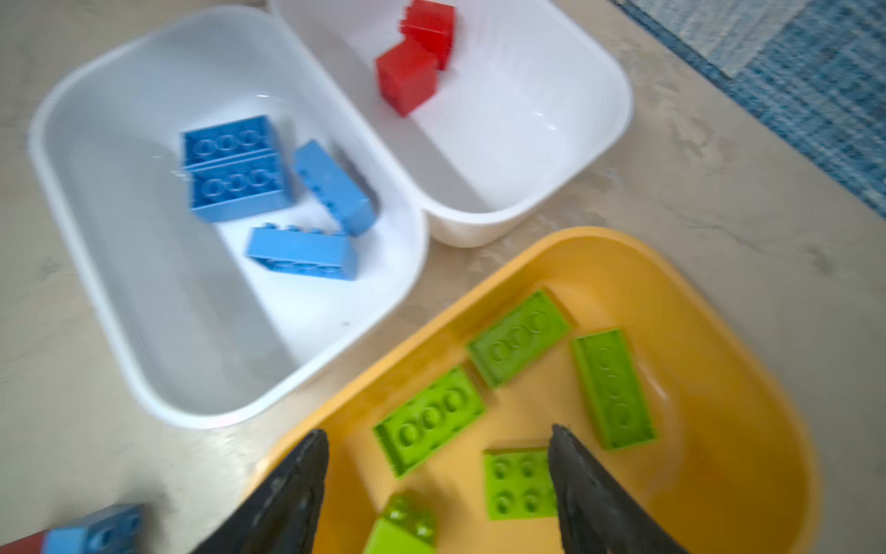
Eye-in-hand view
To slide the green lego located at (613, 393) away from the centre of the photo, which side of it should you push on, right or left?
=> left
For a viewer looking at a mirror reflection of this photo, which item sits on the right-hand side, the green lego located at (613, 393) or the red lego located at (429, 24)?
=> the red lego
